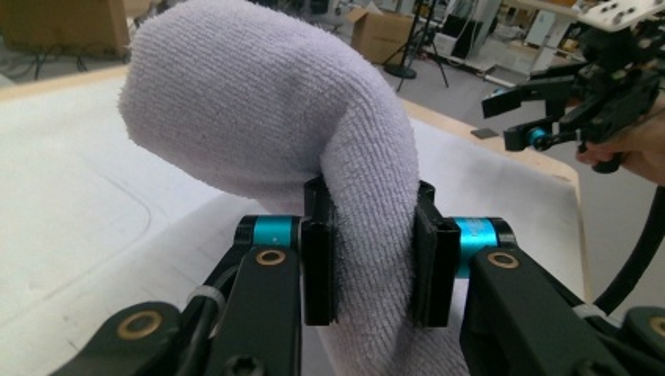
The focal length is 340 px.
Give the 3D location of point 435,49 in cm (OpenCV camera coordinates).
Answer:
(90.0, -122.0, 298.3)

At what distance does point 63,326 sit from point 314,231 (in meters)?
0.173

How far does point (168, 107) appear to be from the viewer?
0.283ft

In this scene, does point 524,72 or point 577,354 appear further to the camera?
point 524,72

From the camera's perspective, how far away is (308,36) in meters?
0.086

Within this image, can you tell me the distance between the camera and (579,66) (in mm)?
331

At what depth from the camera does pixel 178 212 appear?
9.61 inches

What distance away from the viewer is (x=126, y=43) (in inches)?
77.85

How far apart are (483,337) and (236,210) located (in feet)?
0.700

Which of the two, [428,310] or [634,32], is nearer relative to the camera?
[428,310]

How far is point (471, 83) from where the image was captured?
9.396ft

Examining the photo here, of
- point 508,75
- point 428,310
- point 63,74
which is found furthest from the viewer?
point 508,75

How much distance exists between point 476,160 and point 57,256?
0.393 m

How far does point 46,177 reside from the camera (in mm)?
246

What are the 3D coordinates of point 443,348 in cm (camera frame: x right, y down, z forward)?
(2.6, 3.9, 8.1)

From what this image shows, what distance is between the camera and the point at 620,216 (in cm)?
165.0

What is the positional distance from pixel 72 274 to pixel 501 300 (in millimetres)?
223

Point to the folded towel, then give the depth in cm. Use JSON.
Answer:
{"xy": [267, 124], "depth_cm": 8.7}
